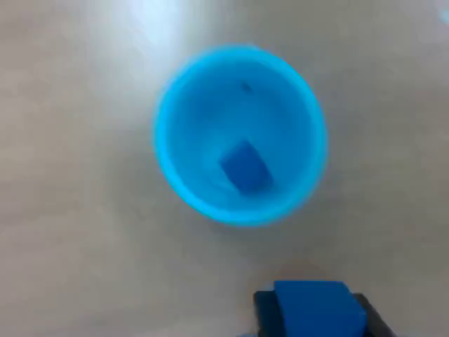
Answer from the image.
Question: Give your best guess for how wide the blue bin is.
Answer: ~9.8 cm.

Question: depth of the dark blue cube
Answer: ~29.2 cm.

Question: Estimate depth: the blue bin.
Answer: ~31.7 cm.

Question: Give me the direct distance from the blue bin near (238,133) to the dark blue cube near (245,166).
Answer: ~3.5 cm.

